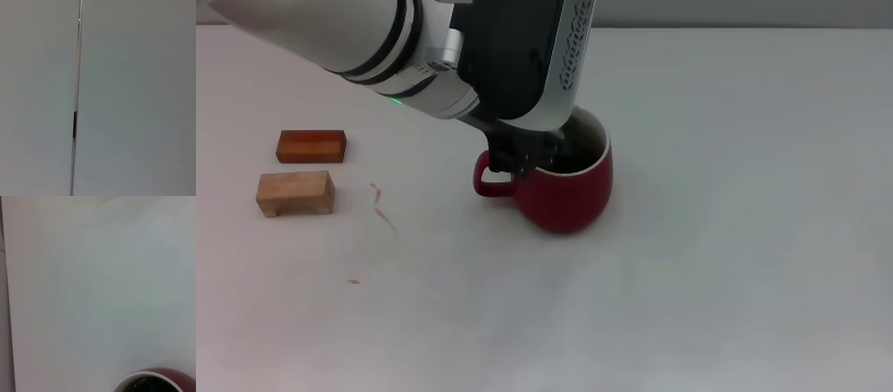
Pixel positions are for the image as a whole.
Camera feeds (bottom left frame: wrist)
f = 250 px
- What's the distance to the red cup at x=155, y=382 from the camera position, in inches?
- about 10.8 inches
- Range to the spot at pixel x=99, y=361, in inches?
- about 13.5 inches
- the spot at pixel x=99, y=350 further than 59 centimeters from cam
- nope
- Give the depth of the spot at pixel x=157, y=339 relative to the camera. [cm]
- about 31.1 centimeters
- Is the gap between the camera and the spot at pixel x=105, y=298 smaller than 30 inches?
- yep
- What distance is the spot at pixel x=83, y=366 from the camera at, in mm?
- about 352 millimeters
